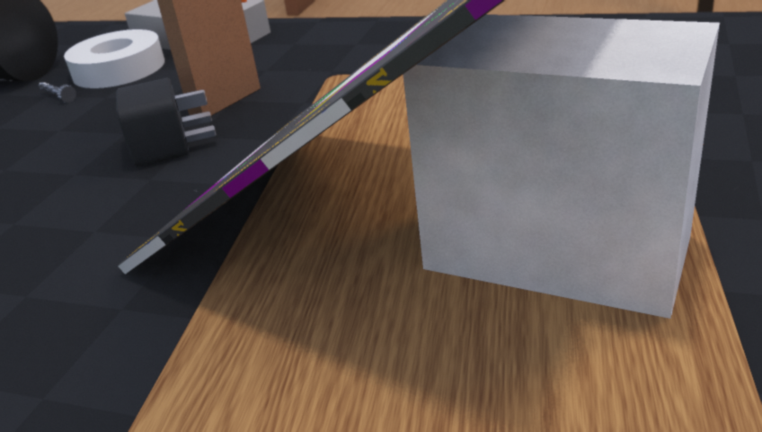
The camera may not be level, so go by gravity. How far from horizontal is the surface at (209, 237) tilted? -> 0°.
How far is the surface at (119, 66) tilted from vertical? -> 0°.
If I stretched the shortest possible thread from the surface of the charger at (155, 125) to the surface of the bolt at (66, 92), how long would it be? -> 10.0 cm.
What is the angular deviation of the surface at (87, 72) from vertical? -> 0°.
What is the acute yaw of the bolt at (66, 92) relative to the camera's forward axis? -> 47°.
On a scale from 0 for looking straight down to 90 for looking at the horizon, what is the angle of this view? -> 57°.
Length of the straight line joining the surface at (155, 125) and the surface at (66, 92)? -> 14.8 cm.
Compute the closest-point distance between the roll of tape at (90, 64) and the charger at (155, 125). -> 10.5 cm.
